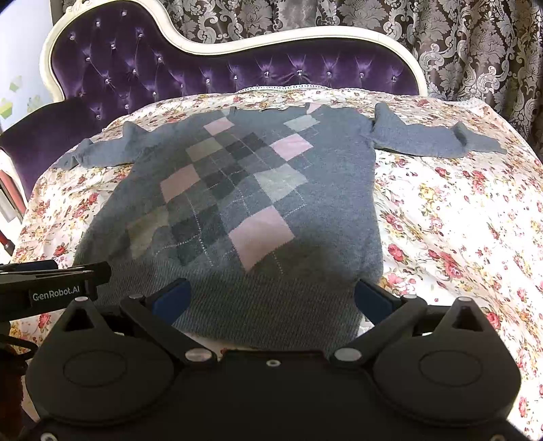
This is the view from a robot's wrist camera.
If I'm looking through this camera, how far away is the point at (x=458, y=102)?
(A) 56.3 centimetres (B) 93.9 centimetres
(A)
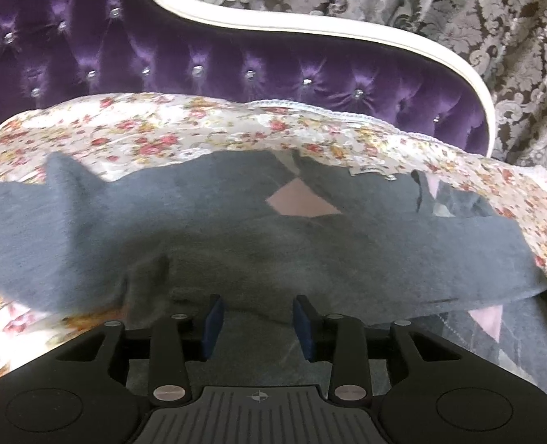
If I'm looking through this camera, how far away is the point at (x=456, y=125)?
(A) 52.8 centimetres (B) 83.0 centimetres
(A)
